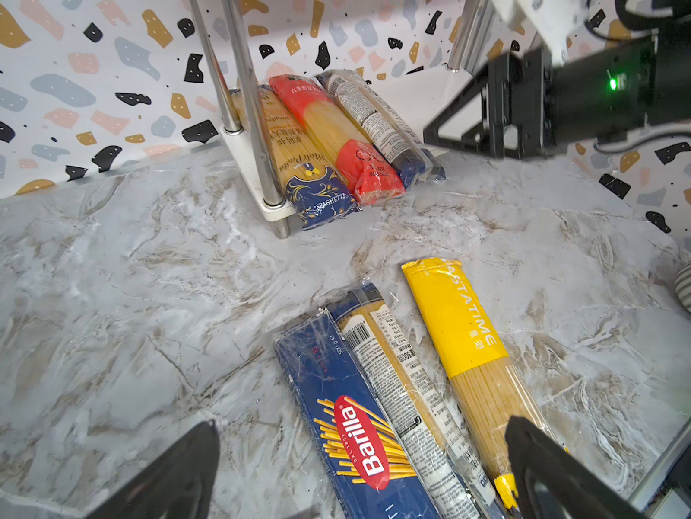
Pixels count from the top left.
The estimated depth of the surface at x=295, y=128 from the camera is 43.1 cm.
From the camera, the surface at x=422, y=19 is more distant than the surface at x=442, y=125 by 36.9 cm.
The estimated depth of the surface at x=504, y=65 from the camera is 20.8 cm.
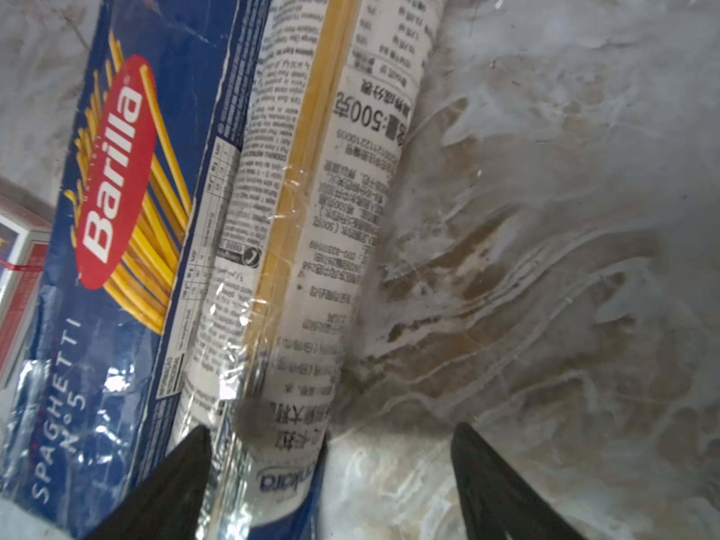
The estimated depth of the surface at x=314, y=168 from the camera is 10.7 cm.
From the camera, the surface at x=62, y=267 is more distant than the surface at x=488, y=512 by 3.3 cm.
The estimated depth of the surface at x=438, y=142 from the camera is 13.9 cm.
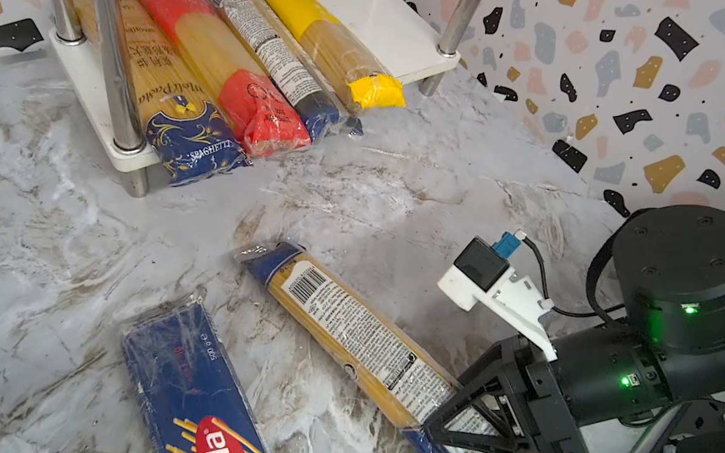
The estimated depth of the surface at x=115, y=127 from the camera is 35.1 cm.
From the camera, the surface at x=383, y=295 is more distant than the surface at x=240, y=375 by 9.7 cm.
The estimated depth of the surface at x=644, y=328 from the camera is 26.4 cm.
